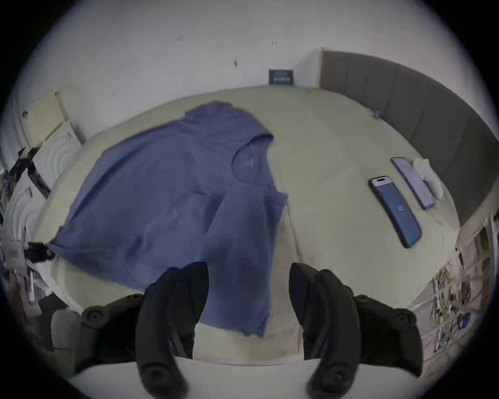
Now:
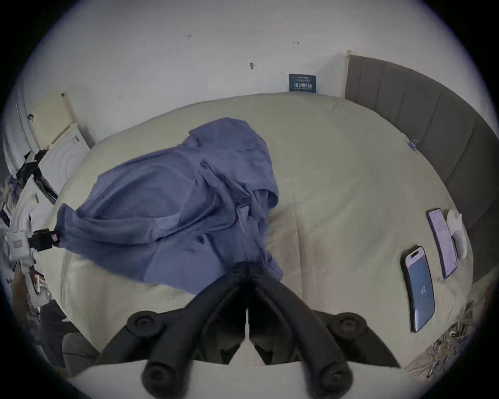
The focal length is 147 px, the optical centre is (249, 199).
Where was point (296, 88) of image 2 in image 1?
[275, 82]
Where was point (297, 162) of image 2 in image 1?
[273, 125]
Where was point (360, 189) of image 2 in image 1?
[325, 139]
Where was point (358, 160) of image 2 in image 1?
[323, 123]
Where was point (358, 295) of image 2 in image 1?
[335, 202]
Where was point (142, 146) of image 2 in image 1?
[139, 131]
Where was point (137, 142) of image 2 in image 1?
[133, 130]
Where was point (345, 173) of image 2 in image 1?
[311, 130]
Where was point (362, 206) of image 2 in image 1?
[327, 148]
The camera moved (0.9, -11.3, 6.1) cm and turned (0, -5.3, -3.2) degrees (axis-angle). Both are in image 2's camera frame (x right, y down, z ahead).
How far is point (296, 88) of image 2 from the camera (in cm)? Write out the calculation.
Match in image 1: (275, 82)
Lens distortion: too large to triangulate
Depth ~ 72.9 cm
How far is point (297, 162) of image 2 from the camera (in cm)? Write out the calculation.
Match in image 1: (273, 125)
Lens distortion: too large to triangulate
Depth ~ 28.4 cm
